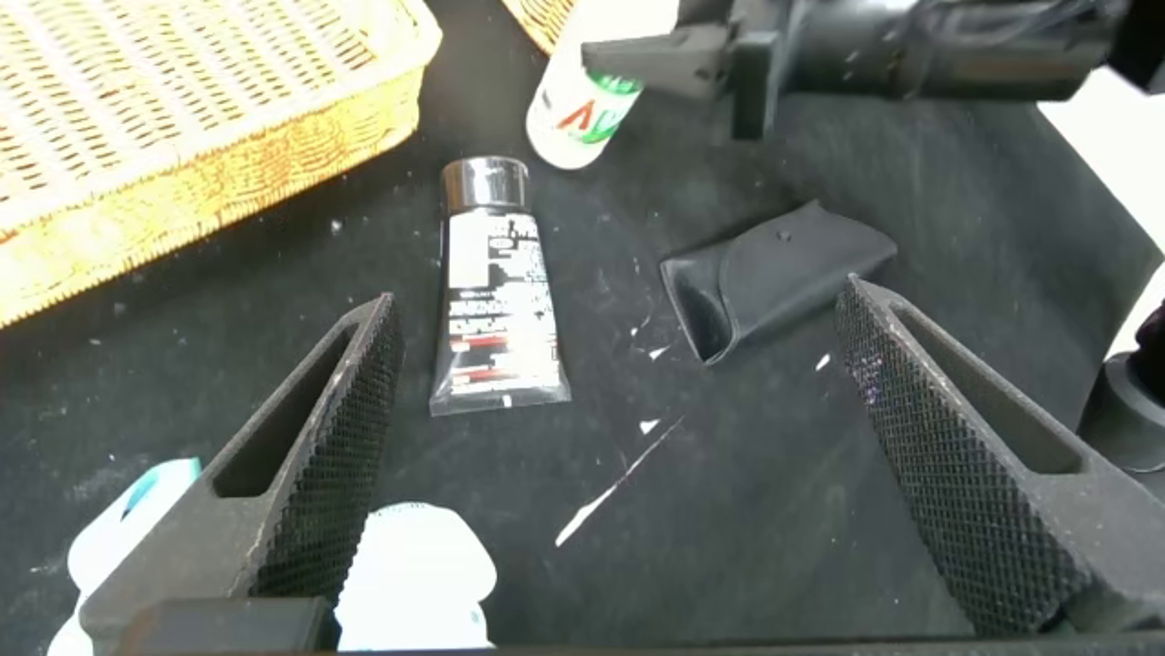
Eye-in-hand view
grip width for the black pouch at <754, 281> ... 6.5 centimeters.
